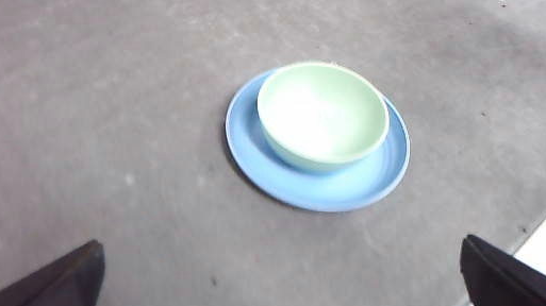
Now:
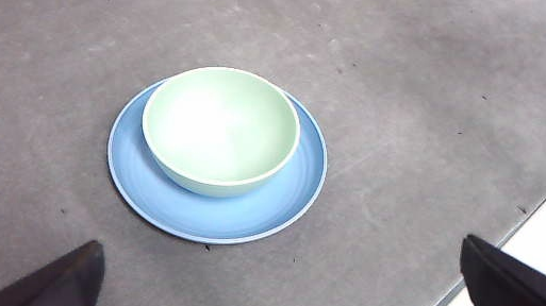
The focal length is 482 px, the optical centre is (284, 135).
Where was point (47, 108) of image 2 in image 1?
[56, 149]
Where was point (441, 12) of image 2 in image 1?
[439, 26]
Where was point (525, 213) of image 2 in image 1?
[525, 232]
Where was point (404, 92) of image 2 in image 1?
[404, 113]
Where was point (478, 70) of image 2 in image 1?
[477, 85]
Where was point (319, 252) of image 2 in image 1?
[323, 282]
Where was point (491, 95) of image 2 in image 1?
[490, 111]
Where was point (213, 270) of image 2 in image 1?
out of view
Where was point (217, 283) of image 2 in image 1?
out of view
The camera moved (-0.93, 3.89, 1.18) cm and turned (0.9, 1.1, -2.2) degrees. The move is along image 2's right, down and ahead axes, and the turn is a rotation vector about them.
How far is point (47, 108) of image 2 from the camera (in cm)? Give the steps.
Match in image 1: (56, 149)
Lens distortion: small
With the camera's turn undone = (56, 149) rotated by (-0.9, -1.1, 2.2) degrees = (44, 148)
Disparity in y = 148 − 108 = 40 px
Pixels from centre = 148 − 135 = 13 px
Depth = (focal length × move down − pixels from centre × move ahead) ÷ disparity = (482 × 3.89 − 13 × 1.18) ÷ 40 = (1874.98 − 15.34) ÷ 40 = 1859.64 ÷ 40 = 46.5 cm
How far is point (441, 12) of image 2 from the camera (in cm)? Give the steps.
Match in image 1: (439, 26)
Lens distortion: small
With the camera's turn undone = (439, 26) rotated by (-0.9, -1.1, 2.2) degrees = (432, 40)
Disparity in y = 40 − 12 = 28 px
Pixels from centre = 40 − 135 = -95 px
Depth = (focal length × move down − pixels from centre × move ahead) ÷ disparity = (482 × 3.89 − (-95) × 1.18) ÷ 28 = (1874.98 − (-112.1)) ÷ 28 = 1987.08 ÷ 28 = 71.0 cm
